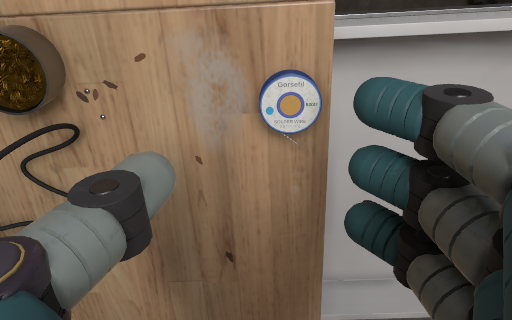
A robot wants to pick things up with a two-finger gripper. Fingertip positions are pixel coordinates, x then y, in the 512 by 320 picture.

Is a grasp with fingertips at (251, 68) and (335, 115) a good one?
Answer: Yes

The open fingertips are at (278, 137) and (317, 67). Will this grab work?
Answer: Yes

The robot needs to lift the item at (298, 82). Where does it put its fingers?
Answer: [[248, 110], [331, 90]]

